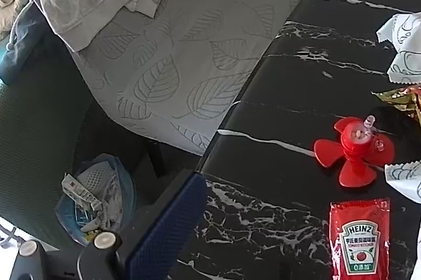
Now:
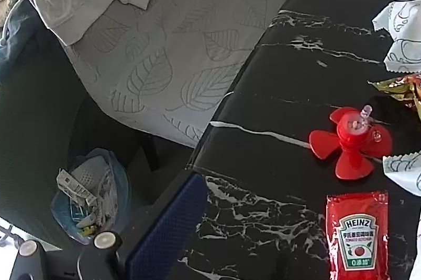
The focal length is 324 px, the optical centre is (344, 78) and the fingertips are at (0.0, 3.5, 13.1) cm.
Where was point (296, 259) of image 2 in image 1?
[300, 264]
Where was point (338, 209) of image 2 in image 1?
[341, 216]
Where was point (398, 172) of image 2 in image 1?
[400, 180]
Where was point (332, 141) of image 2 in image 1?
[336, 150]
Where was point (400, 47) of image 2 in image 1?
[403, 58]
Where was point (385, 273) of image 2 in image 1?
[386, 278]
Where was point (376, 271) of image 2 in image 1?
[377, 276]
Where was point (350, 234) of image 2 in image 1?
[352, 239]
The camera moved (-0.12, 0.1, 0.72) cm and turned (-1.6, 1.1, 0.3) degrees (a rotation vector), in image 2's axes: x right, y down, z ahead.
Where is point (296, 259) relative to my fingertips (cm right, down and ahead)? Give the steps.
Match in image 1: (300, 264)
Lens distortion: too large to triangulate
Depth by eye ~ 18.3 cm
Right of the camera ~ -3.1 cm
Down from the camera ~ 11.7 cm
From the fingertips = (right, down, depth) - fingertips = (-3.1, 11.7, 18.3) - (0.0, 3.5, 13.1) = (-3.1, 8.2, 5.2) cm
Between the fingers? no
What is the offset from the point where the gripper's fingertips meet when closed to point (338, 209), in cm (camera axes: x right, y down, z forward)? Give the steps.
Match in image 1: (341, 216)
Lens distortion: too large to triangulate
Depth by eye ~ 18.2 cm
Right of the camera ~ -0.4 cm
Down from the camera ~ 7.9 cm
From the fingertips = (right, down, depth) - fingertips = (-0.4, 7.9, 18.2) - (0.0, 3.5, 13.1) = (-0.4, 4.4, 5.1) cm
Between the fingers? no
